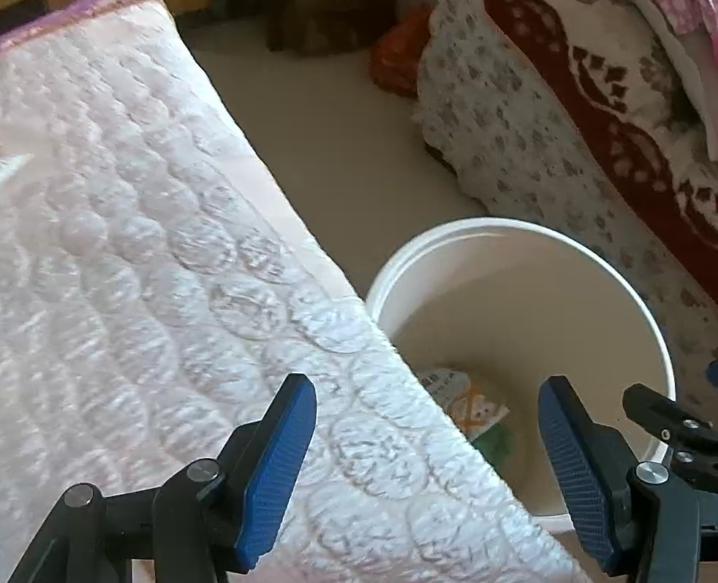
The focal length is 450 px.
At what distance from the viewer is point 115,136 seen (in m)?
0.32

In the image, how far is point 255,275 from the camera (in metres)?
0.25

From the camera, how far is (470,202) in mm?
1022

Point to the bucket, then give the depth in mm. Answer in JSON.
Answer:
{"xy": [586, 267], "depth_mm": 401}

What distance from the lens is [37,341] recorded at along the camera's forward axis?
0.21 m

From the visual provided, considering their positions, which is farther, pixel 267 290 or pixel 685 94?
pixel 685 94

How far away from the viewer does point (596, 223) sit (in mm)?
674

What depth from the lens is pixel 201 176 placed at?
0.30 metres

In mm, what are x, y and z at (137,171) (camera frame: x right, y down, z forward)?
(-166, -86, 298)

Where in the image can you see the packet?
(466, 396)

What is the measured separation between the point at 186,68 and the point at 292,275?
0.29 m

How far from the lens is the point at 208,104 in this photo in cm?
35.5

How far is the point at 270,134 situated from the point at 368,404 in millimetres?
1028

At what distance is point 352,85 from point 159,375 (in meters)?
1.29

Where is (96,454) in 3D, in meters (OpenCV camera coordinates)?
(-0.130, 0.078, 0.184)

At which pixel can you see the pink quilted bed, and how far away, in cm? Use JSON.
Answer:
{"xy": [139, 237], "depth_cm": 26.2}

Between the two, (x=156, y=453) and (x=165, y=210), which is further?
(x=165, y=210)

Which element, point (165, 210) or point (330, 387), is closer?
point (330, 387)

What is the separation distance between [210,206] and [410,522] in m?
0.22

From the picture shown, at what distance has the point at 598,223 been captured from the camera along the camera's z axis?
2.199 ft
